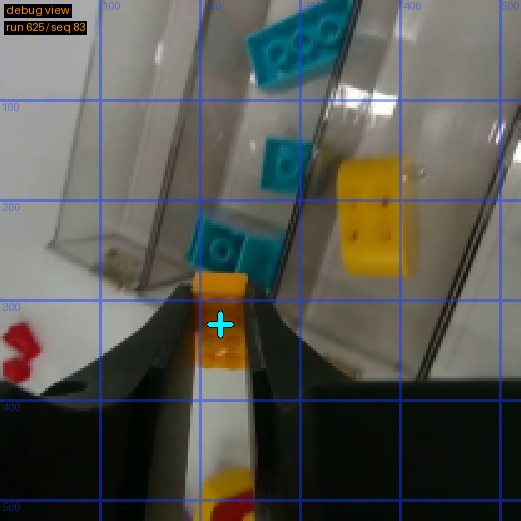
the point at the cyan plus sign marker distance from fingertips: 0.9 centimetres
